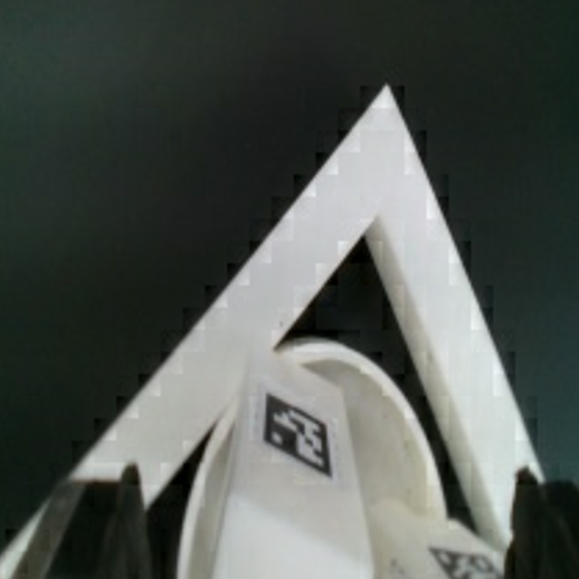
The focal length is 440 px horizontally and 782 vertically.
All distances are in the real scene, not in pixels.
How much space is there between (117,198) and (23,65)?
48 millimetres

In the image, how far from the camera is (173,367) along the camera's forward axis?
0.513ft

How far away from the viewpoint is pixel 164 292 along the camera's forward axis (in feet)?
0.609

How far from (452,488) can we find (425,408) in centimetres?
2.3

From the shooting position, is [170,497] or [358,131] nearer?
[358,131]

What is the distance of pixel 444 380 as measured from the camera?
0.167 m

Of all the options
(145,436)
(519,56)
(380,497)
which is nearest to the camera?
(145,436)

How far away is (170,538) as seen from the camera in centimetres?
18.5

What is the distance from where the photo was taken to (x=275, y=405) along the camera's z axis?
5.14 inches

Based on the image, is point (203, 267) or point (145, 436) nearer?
point (145, 436)

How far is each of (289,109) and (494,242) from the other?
0.327 feet

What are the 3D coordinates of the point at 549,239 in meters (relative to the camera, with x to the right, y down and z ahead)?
(0.121, -0.013, 0.201)

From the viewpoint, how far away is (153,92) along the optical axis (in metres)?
0.186

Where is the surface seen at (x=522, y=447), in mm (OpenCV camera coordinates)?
(90, 34, 169)

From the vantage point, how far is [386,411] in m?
0.170

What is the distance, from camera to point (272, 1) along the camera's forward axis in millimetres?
190

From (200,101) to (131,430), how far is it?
0.269 feet

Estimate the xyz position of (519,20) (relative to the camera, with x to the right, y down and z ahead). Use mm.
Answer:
(106, -70, 200)

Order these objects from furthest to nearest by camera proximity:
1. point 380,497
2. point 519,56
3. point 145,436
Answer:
point 519,56
point 380,497
point 145,436

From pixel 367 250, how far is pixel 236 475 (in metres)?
0.109

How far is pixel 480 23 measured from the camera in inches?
7.82

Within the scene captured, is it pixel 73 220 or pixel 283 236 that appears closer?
pixel 283 236
